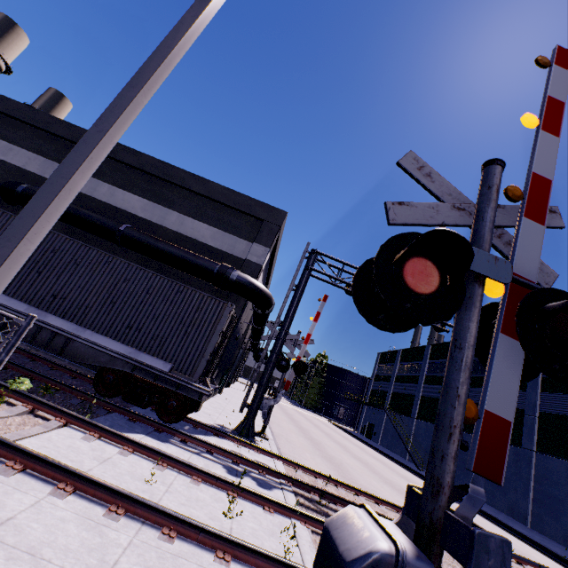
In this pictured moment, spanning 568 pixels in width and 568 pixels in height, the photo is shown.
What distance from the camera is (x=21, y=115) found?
51.2 feet

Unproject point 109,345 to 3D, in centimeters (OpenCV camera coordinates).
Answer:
(-514, 182, 838)

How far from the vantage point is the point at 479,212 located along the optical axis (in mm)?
2758

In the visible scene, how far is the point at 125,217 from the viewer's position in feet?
48.6

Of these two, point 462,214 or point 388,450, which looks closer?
point 462,214

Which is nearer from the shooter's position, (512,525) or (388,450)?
(512,525)

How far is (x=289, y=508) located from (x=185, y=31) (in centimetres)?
828

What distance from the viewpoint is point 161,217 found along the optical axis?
49.4 ft

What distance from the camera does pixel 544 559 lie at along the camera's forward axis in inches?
517

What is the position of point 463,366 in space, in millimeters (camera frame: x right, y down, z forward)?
(1410, 644, 2229)

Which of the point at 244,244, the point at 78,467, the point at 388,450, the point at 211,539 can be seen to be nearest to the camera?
the point at 211,539

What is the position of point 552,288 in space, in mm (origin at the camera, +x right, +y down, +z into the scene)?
(2214, 40, 2342)

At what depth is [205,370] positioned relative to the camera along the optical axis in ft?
30.3

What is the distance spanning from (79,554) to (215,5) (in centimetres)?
668

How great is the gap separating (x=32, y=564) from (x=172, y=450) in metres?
4.49

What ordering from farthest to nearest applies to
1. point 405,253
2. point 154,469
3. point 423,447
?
1. point 423,447
2. point 154,469
3. point 405,253

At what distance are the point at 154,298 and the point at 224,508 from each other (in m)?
6.15

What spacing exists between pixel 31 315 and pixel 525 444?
31.0 m

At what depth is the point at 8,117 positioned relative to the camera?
1576 cm

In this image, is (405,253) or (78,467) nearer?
(405,253)

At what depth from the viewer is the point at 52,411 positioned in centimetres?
603

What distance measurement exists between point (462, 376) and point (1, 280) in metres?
3.87

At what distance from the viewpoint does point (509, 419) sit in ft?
7.23
